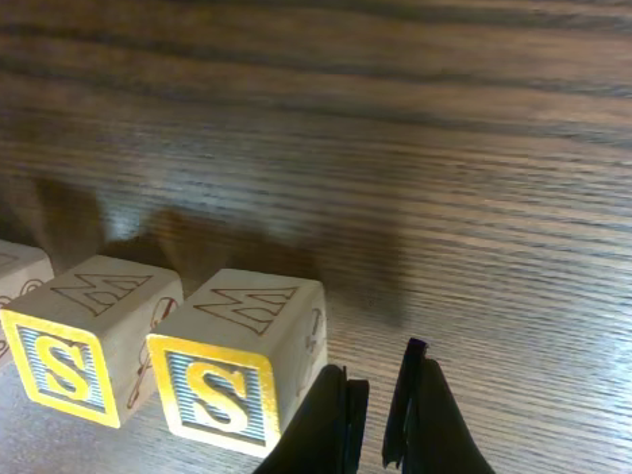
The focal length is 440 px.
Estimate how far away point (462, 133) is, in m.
0.09
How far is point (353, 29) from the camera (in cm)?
8.7
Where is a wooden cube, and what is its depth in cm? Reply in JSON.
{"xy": [80, 323], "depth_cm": 10.1}
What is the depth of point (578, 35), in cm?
7.6
